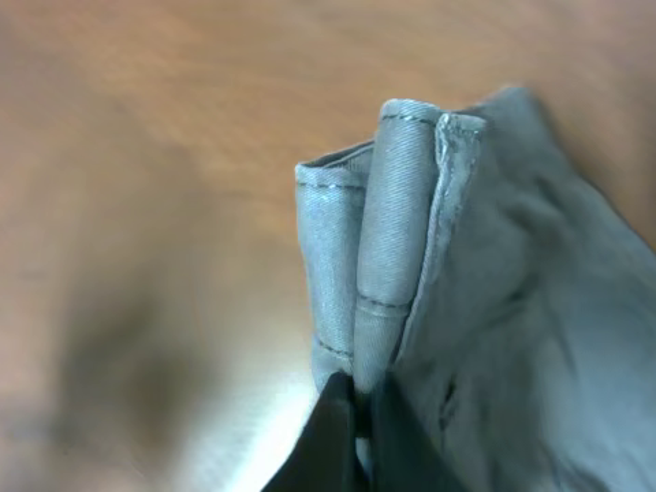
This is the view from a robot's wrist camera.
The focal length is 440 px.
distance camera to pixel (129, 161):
35 cm
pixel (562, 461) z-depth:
24 cm
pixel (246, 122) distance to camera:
34 cm
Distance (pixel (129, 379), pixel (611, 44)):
39 cm
